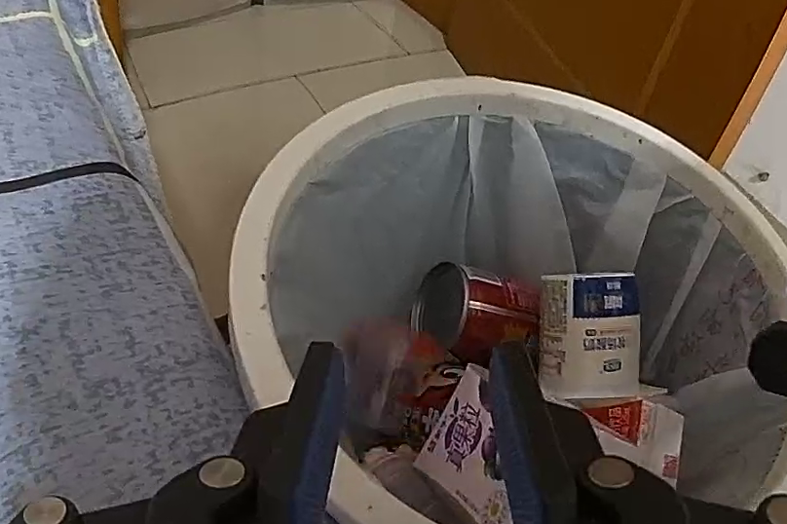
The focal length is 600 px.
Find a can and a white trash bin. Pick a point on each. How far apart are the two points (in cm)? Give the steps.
Can: pixel (474, 310), depth: about 28.3 cm
White trash bin: pixel (528, 182), depth: about 31.8 cm
Difference across the image: about 7.0 cm
Depth difference = 31.8 - 28.3 = 3.5 cm
Distance = sqrt(difference across the image^2 + depth difference^2) = sqrt(7.0^2 + 3.5^2) = 7.8 cm
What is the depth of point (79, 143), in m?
0.216
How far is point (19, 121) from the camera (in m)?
0.214
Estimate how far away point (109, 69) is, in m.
0.304
